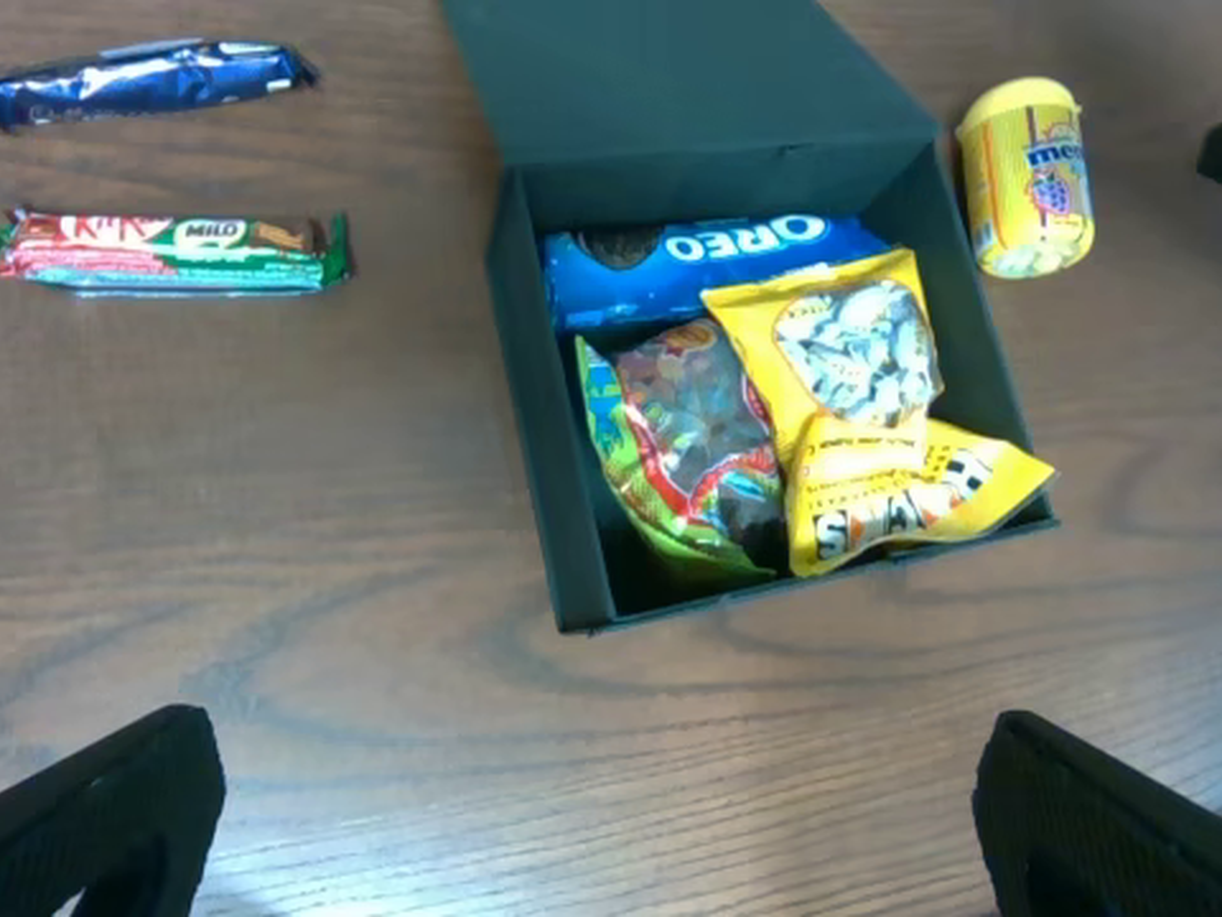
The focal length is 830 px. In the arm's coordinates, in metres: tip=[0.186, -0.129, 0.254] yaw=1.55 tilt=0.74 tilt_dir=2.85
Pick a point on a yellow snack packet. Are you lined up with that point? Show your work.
Yellow snack packet: pixel (866, 408)
Where the gripper would land, going straight down: (437, 690)
Offset right in the picture: about 0.170 m
Offset up in the picture: about 0.120 m
Picture right, in the arm's axes = (cos(yaw), sin(yaw)) = (cos(1.55), sin(1.55)) = (0.021, 1.000)
Picture up, in the arm's axes = (-sin(yaw), cos(yaw)) = (-1.000, 0.021)
Move = offset right * picture right + offset up * picture up = 0.170 * (0.021, 1.000) + 0.120 * (-1.000, 0.021) = (-0.116, 0.173) m
New position = tip + move = (0.186, -0.129) + (-0.116, 0.173) = (0.070, 0.044) m
Length of the move = sqrt((-0.116)^2 + 0.173^2) = 0.208 m
Lined up (within 0.02 m)? 0.208 >= 0.02, so no
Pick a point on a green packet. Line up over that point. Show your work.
Green packet: pixel (675, 436)
Where the gripper would land, going straight down: (437, 690)
Offset right in the picture: about 0.093 m
Offset up in the picture: about 0.108 m
Picture right, in the arm's axes = (cos(yaw), sin(yaw)) = (cos(1.55), sin(1.55)) = (0.021, 1.000)
Picture up, in the arm's axes = (-sin(yaw), cos(yaw)) = (-1.000, 0.021)
Move = offset right * picture right + offset up * picture up = 0.093 * (0.021, 1.000) + 0.108 * (-1.000, 0.021) = (-0.106, 0.095) m
New position = tip + move = (0.186, -0.129) + (-0.106, 0.095) = (0.080, -0.034) m
Length of the move = sqrt((-0.106)^2 + 0.095^2) = 0.142 m
Lined up to begin with (within 0.02 m)? 0.142 >= 0.02, so no
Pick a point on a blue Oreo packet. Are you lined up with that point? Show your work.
Blue Oreo packet: pixel (716, 245)
Where the gripper would land, going straight down: (437, 690)
Offset right in the picture: about 0.108 m
Offset up in the picture: about 0.194 m
Picture right, in the arm's axes = (cos(yaw), sin(yaw)) = (cos(1.55), sin(1.55)) = (0.021, 1.000)
Picture up, in the arm's axes = (-sin(yaw), cos(yaw)) = (-1.000, 0.021)
Move = offset right * picture right + offset up * picture up = 0.108 * (0.021, 1.000) + 0.194 * (-1.000, 0.021) = (-0.192, 0.112) m
New position = tip + move = (0.186, -0.129) + (-0.192, 0.112) = (-0.006, -0.017) m
Length of the move = sqrt((-0.192)^2 + 0.112^2) = 0.222 m
Lined up (within 0.02 m)? 0.222 >= 0.02, so no
